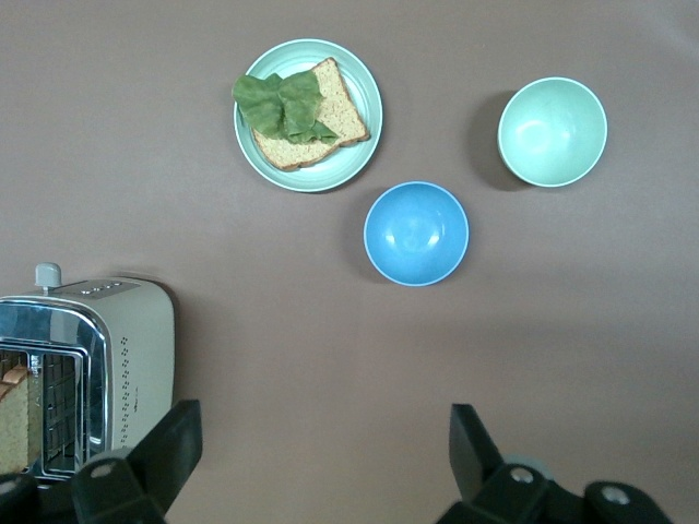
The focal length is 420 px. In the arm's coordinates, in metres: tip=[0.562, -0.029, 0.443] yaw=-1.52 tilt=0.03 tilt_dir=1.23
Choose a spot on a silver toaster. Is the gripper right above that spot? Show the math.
Silver toaster: at (89, 344)
Where the gripper would land: (355, 285)
Gap right in the image ≈ -0.280 m
Gap up in the image ≈ -0.038 m
Image right, in the arm's axes = (cos(yaw), sin(yaw)) = (cos(-1.52), sin(-1.52)) = (0.051, -0.999)
Image up, in the arm's axes = (-sin(yaw), cos(yaw)) = (0.999, 0.051)
Move = gap right * image right + gap up * image up = -0.280 * (0.051, -0.999) + (-0.038) * (0.999, 0.051) = (-0.052, 0.278) m
Target = tip + move = (0.562, -0.029) + (-0.052, 0.278) = (0.510, 0.249) m
Distance to move = sqrt((-0.052)^2 + 0.278^2) = 0.283 m
Lined up (within 0.02 m)? 0.283 >= 0.02, so no
